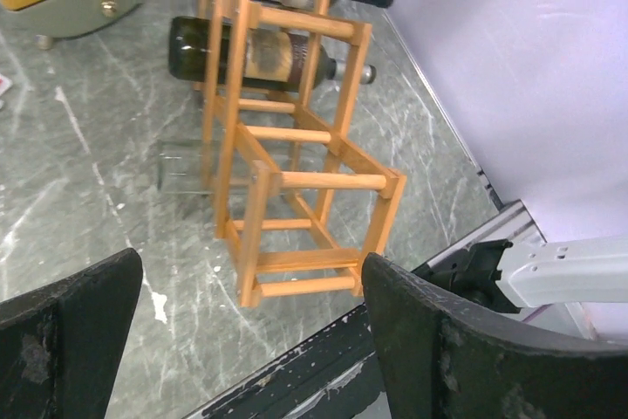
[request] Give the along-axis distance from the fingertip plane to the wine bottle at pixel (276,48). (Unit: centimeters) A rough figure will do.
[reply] 37 cm along the approach axis.
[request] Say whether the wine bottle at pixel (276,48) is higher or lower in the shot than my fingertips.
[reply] In the shot, the wine bottle at pixel (276,48) appears higher than the fingertips.
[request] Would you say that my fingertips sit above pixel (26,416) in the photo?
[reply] Yes.
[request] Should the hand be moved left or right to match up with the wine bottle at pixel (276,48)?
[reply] The wine bottle at pixel (276,48)? right.
